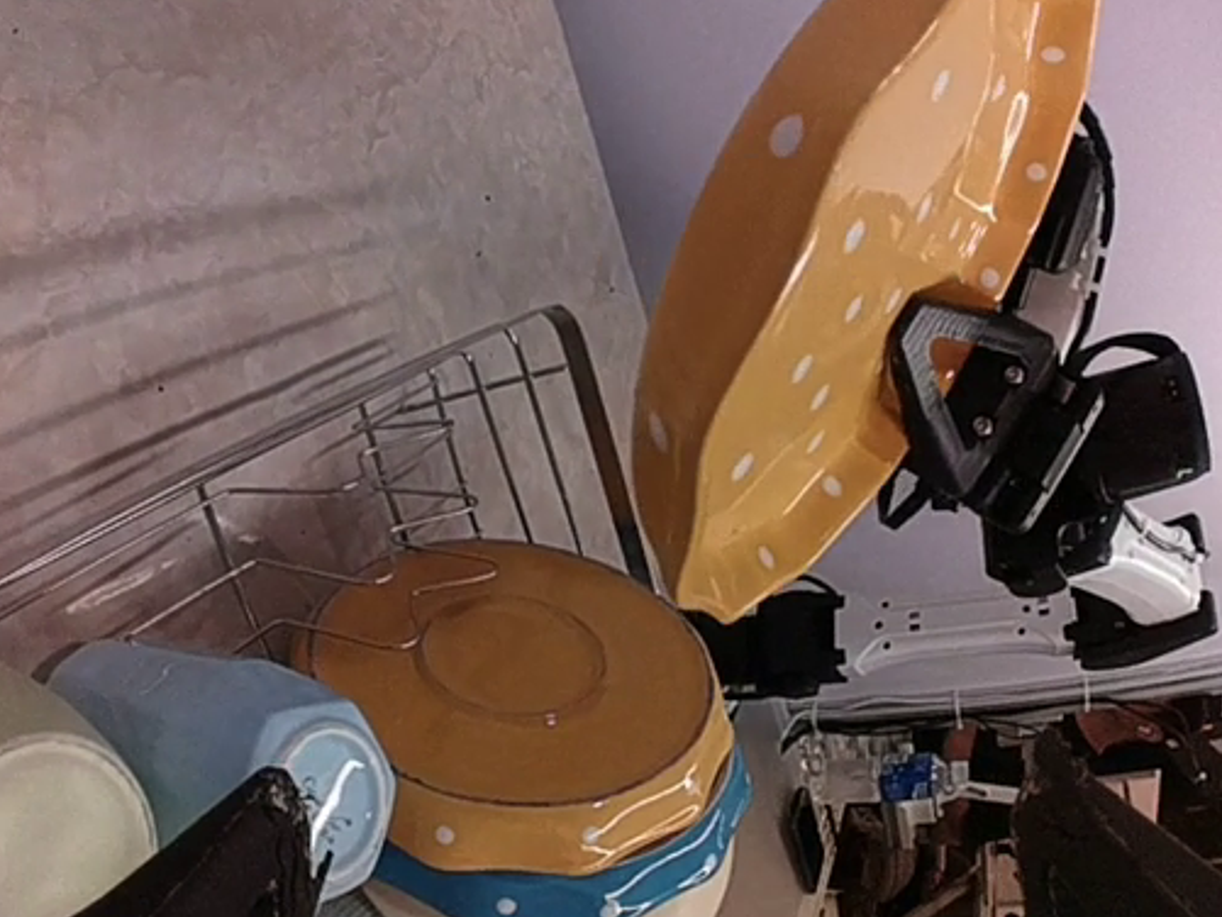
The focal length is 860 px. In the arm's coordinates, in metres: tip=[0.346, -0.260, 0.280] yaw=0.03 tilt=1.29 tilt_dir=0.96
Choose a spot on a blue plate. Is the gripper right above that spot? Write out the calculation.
Blue plate: pixel (503, 901)
Where the gripper would land: (82, 745)
Offset right in the image ≈ 0.164 m
Offset up in the image ≈ -0.047 m
Image right, in the arm's axes = (cos(yaw), sin(yaw)) = (cos(0.03), sin(0.03)) = (1.000, 0.030)
Image up, in the arm's axes = (-sin(yaw), cos(yaw)) = (-0.030, 1.000)
Move = offset right × image right + offset up × image up = 0.164 × (1.000, 0.030) + (-0.047) × (-0.030, 1.000) = (0.165, -0.042) m
Target = tip + move = (0.346, -0.260) + (0.165, -0.042) = (0.511, -0.302) m
Length of the move = √(0.165² + (-0.042)²) = 0.170 m
Lined up (within 0.02 m)? 0.170 ≥ 0.02, so no
